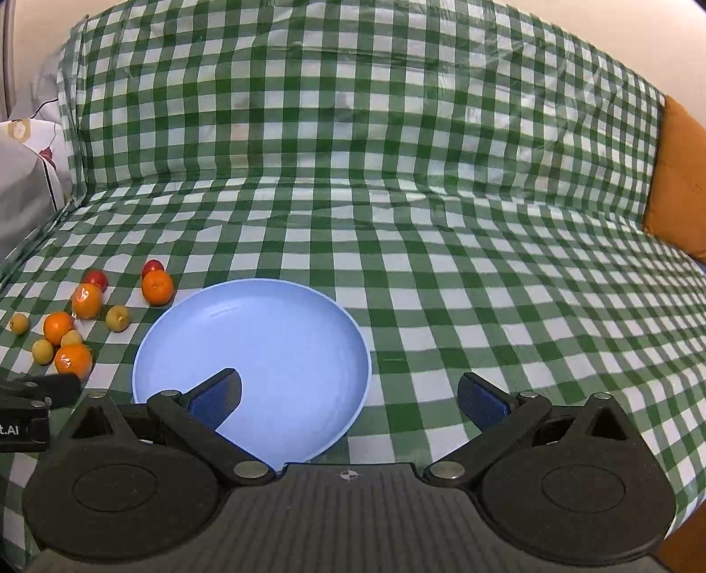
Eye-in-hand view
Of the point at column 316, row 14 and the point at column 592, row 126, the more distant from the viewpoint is the point at column 592, row 126.
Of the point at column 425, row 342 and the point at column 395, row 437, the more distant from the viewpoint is the point at column 425, row 342.
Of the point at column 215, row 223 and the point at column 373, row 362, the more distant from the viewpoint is the point at column 215, row 223.
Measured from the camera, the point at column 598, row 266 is 48.0 centimetres away.
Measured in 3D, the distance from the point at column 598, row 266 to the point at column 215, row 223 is 64.4 centimetres.
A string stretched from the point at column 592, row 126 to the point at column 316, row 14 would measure 64.0 centimetres.
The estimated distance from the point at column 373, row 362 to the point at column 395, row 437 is 7.7 centimetres.
